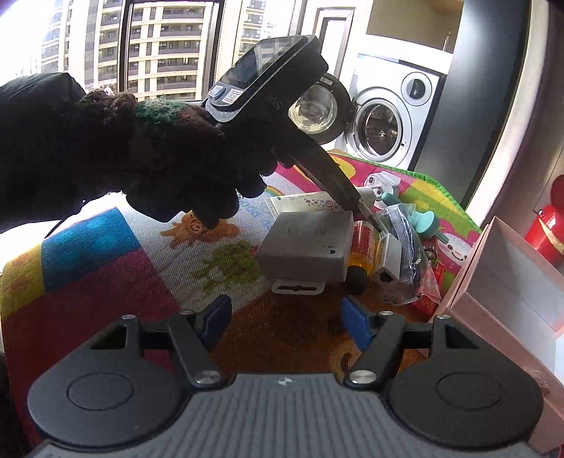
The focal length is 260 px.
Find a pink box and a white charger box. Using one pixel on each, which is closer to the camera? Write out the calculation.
Pink box: at (508, 293), depth ≈ 24.1 cm
White charger box: at (306, 247), depth ≈ 18.3 cm
Comparison: 18.3 < 24.1
Closer to the camera: white charger box
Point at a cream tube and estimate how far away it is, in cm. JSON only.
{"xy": [320, 201], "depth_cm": 23.9}
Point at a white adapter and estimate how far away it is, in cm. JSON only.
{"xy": [388, 252], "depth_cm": 22.6}
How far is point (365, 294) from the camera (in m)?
0.21
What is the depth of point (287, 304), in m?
0.20
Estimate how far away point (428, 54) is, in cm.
91.3
